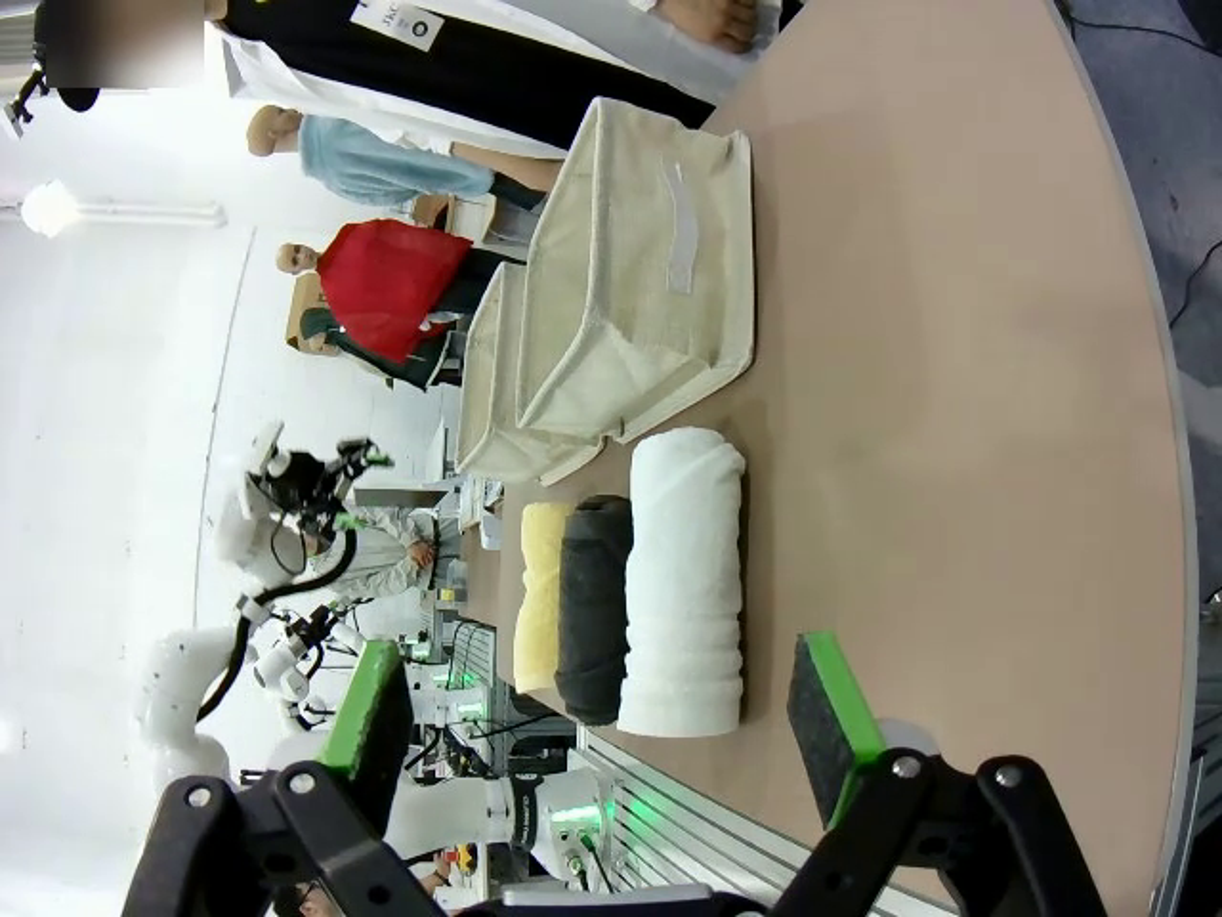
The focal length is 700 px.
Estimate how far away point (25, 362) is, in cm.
347.3
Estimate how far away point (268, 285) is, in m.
4.43
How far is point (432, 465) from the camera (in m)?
4.83
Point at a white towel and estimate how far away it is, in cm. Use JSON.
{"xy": [684, 585], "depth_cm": 44.4}
